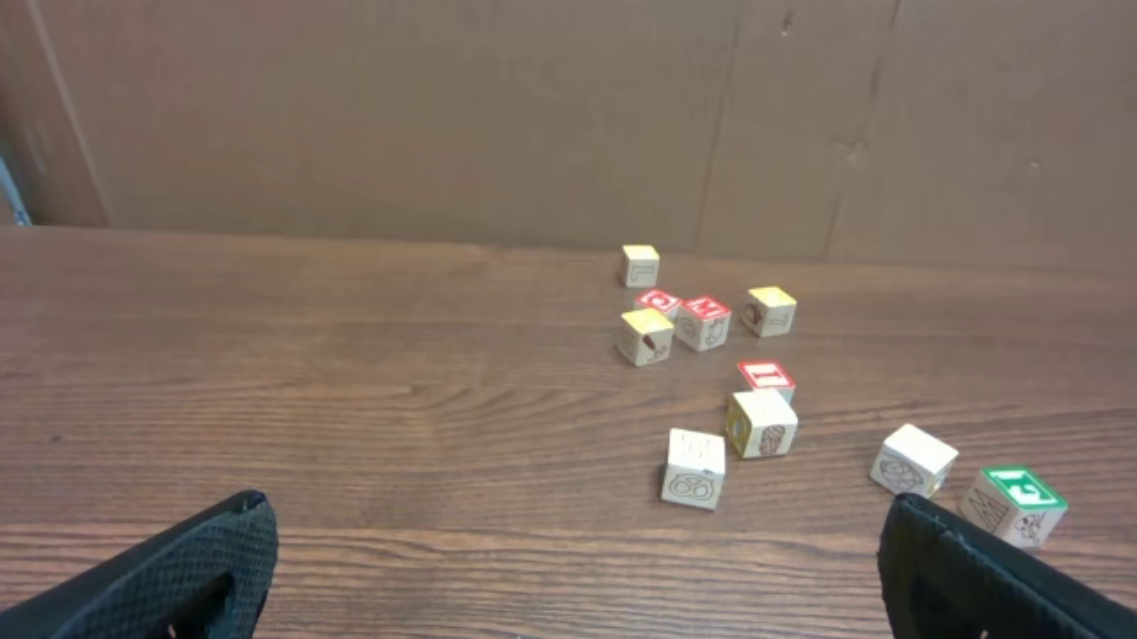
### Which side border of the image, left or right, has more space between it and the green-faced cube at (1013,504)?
left

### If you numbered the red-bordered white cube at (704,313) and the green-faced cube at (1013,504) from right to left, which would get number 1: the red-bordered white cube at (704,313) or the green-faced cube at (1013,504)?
the green-faced cube

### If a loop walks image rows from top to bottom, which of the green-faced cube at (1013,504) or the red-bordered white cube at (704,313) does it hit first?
the red-bordered white cube

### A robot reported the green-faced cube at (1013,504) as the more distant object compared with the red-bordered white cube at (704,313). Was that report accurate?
no

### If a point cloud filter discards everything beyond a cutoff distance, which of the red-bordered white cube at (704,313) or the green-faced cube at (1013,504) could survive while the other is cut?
the green-faced cube

